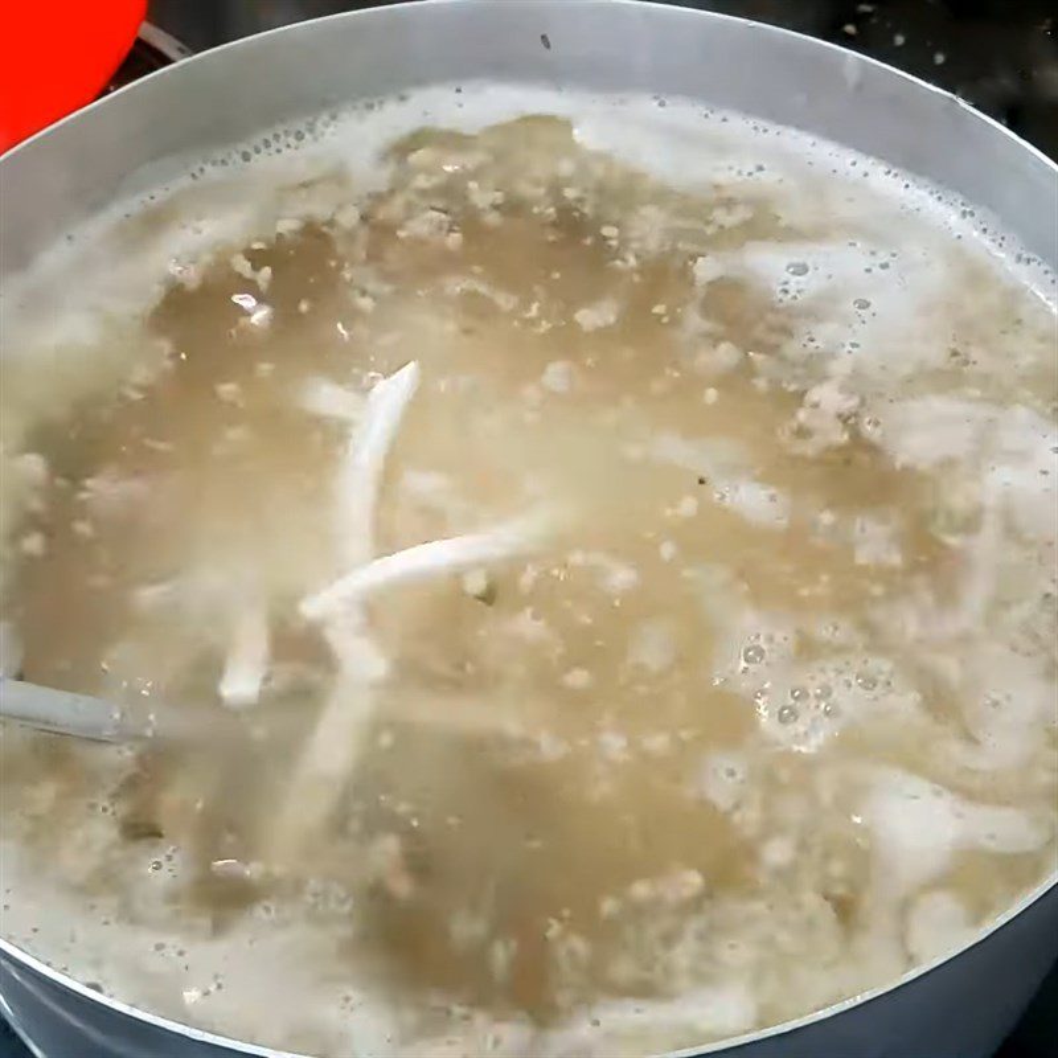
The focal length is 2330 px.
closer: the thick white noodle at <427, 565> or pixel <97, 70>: the thick white noodle at <427, 565>
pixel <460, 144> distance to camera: 0.69 metres
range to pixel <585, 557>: 0.59 metres
